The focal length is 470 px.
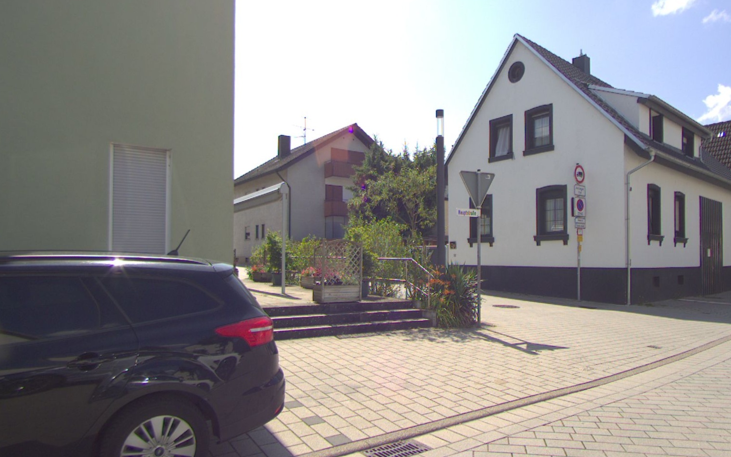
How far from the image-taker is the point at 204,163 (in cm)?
735

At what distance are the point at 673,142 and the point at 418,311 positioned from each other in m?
13.8

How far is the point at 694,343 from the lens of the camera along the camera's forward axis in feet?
26.4

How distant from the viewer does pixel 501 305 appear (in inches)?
499

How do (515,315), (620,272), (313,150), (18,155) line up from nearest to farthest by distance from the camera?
1. (18,155)
2. (515,315)
3. (620,272)
4. (313,150)

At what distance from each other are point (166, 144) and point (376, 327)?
4650mm

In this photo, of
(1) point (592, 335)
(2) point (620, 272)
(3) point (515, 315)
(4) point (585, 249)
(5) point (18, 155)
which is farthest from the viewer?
(4) point (585, 249)

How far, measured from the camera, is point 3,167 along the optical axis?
6.03m

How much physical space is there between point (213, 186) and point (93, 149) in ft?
5.37

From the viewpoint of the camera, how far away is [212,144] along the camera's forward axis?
24.3 feet

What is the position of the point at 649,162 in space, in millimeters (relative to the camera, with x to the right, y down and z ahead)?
(9745, -2174, 16059)

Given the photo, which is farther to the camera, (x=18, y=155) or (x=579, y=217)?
(x=579, y=217)

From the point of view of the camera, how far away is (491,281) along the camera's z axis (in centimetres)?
1845

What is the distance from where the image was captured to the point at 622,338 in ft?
27.5

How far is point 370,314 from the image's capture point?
29.9 feet

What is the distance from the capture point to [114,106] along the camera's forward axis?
22.2 feet

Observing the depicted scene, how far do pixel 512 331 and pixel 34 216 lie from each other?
7.69 meters

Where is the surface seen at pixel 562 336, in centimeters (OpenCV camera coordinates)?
(356, 187, 841)

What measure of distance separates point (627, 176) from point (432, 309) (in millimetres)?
9173

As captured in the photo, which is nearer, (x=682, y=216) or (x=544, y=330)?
(x=544, y=330)

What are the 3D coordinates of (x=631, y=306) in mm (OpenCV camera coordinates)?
(7434, 2093, 12972)

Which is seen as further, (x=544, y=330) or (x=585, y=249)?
(x=585, y=249)

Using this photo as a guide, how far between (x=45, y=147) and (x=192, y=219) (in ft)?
6.57
